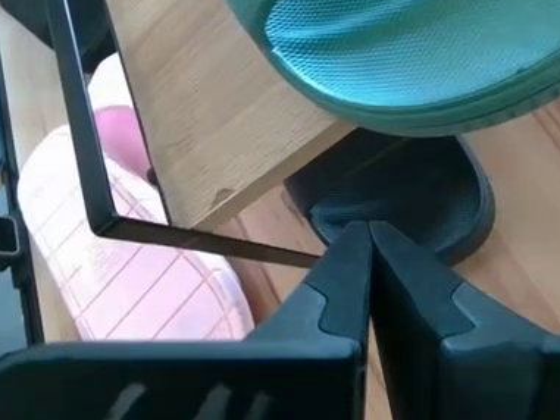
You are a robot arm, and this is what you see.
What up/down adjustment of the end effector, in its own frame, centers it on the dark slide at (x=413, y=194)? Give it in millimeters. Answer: down: 51 mm
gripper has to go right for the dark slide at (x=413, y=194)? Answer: yes
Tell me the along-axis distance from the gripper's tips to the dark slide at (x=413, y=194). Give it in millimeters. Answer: 135 mm
